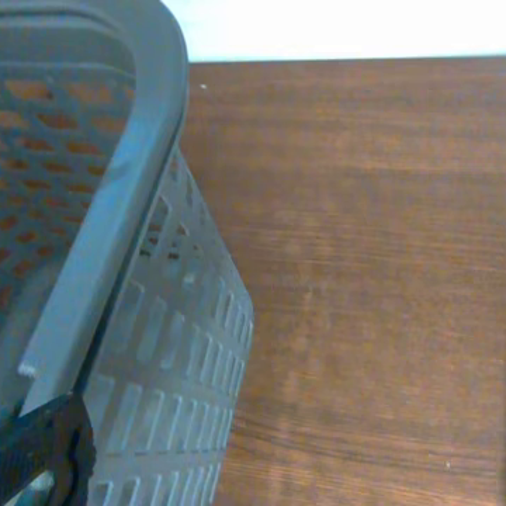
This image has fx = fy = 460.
Input: Along the approach vector, what's the offset from the TCP to the grey basket at (33, 78), in inches?
Output: 7 in
Input: How far does the grey basket at (33, 78) sit to either side of the jaws, in inches?
Output: left by 6 in
